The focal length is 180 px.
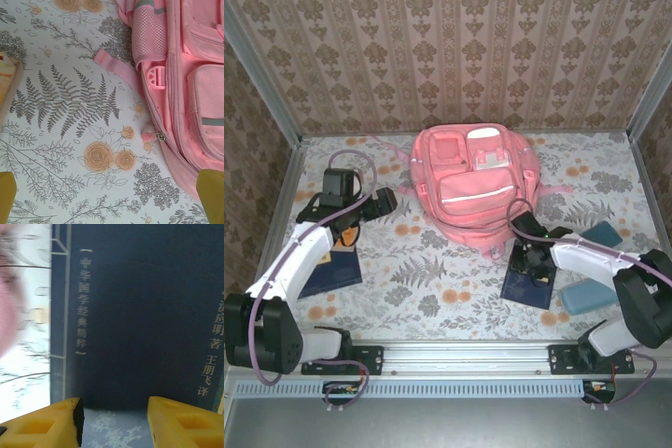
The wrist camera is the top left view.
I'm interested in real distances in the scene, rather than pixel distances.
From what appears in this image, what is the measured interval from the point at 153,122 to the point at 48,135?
0.146 m

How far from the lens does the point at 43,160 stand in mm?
219

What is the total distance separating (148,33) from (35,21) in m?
0.161

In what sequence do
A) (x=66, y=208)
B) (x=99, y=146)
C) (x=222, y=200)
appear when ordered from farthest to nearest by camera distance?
(x=99, y=146), (x=66, y=208), (x=222, y=200)

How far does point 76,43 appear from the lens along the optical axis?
267mm

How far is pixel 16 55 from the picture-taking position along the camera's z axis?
0.230 m

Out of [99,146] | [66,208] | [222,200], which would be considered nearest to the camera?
[222,200]

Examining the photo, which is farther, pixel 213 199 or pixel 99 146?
pixel 99 146

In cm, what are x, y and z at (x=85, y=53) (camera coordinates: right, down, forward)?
(-4.0, -8.7, 27.0)

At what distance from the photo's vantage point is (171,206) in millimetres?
277

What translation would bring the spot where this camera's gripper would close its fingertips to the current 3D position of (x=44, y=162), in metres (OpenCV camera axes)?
(-0.080, 0.028, 0.126)

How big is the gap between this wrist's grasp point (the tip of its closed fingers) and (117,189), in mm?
172

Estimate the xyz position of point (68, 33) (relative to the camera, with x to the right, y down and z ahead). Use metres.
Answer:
(-0.064, -0.117, 0.266)

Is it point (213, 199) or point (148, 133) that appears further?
point (148, 133)

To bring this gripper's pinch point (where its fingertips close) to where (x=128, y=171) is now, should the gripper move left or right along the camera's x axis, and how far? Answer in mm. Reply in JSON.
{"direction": "right", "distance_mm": 27}

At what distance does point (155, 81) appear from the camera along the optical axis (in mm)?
259

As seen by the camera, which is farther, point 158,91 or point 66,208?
point 158,91

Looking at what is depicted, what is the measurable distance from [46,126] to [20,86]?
6.1 cm

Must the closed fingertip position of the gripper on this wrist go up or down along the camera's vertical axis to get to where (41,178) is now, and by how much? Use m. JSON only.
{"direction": "down", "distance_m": 0.046}

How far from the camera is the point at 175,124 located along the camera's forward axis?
0.254 m

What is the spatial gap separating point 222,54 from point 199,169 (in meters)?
0.180

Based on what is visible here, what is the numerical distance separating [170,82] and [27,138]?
20.3 centimetres

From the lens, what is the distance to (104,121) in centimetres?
26.1

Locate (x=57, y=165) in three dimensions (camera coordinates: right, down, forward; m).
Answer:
(-0.069, 0.067, 0.225)

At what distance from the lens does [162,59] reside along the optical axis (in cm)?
26.1

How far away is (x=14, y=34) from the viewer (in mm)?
234

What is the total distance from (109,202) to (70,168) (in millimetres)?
71
